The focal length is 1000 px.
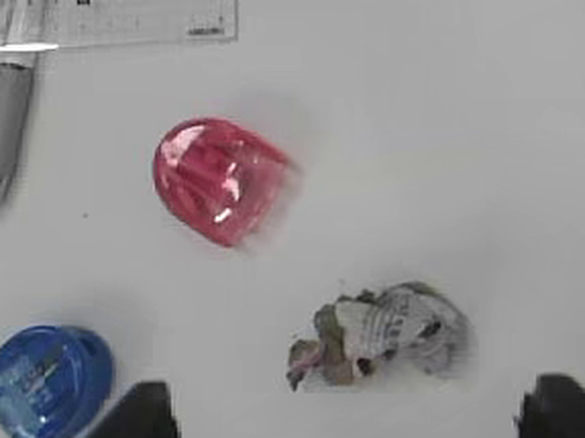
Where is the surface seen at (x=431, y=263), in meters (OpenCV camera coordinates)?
(0.044, 0.014, 0.316)

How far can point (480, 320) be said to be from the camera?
1.014ft

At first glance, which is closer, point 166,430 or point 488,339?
point 166,430

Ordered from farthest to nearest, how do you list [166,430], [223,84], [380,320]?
[223,84], [380,320], [166,430]

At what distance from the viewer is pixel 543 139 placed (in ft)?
1.01

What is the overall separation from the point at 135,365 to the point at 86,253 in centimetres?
4.4

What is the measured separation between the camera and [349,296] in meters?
0.31

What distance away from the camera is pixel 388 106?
0.33m

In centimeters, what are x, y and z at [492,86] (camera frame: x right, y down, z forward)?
(6.4, -4.3, 31.7)

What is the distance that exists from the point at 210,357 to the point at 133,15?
0.405ft

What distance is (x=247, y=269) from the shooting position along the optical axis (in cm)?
33.6

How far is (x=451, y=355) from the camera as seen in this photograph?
303 millimetres

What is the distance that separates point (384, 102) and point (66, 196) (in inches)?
4.69

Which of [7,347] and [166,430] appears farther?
[7,347]

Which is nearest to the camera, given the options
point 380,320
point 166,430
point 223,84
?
point 166,430

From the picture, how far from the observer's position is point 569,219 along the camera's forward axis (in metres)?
0.30

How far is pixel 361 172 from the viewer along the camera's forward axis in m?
0.33

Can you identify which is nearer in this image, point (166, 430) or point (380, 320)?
point (166, 430)

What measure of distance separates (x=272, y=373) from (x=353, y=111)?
3.57 inches

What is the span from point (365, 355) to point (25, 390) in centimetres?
12.1

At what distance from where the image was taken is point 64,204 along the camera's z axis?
36.1 centimetres

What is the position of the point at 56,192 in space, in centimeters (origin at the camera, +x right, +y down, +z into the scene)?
(-8.4, -1.0, 36.3)

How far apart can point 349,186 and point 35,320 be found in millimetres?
122
